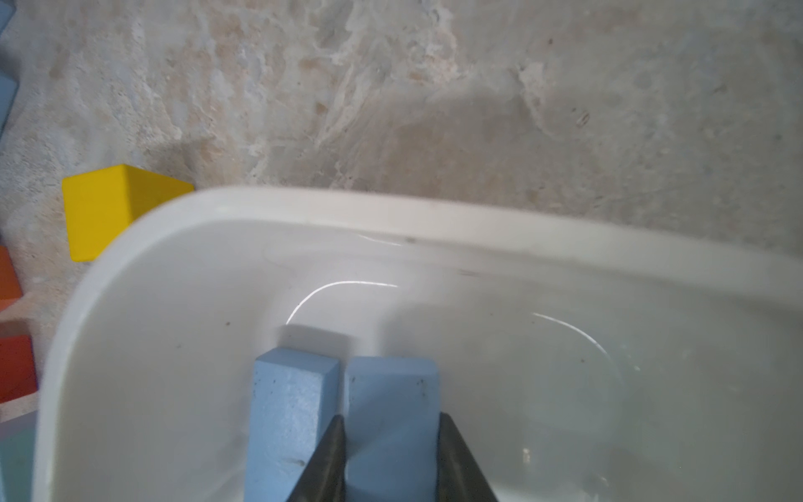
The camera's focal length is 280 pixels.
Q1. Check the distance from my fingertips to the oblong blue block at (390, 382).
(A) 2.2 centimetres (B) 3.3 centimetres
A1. A

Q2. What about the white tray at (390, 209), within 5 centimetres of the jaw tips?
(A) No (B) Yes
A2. A

